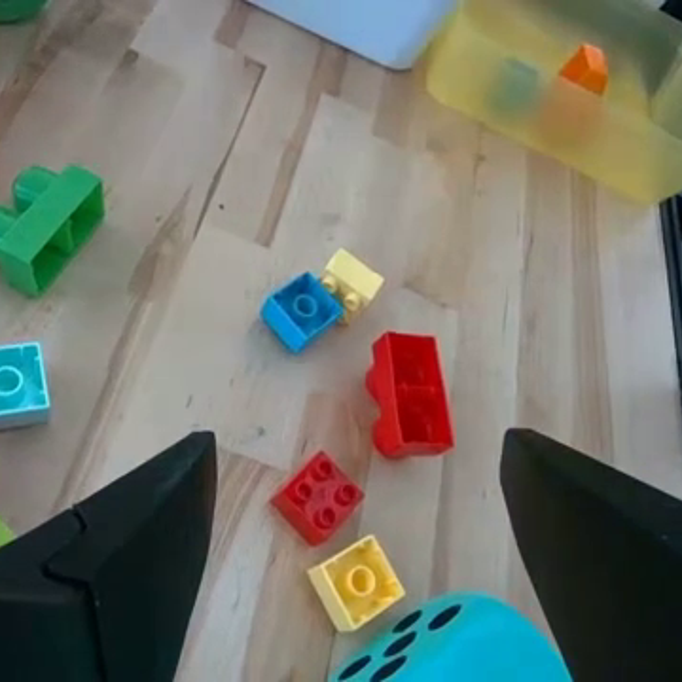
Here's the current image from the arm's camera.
The distance of the green block @ <29, 237> from the blue block @ <8, 400> is about 78 millimeters.
Side to side, the width of the green block @ <29, 237> is about 41 millimeters.
The longest visible dimension of the green block @ <29, 237> is 65 millimeters.
The estimated depth of the blue block @ <8, 400> from the camera is 262 millimeters.
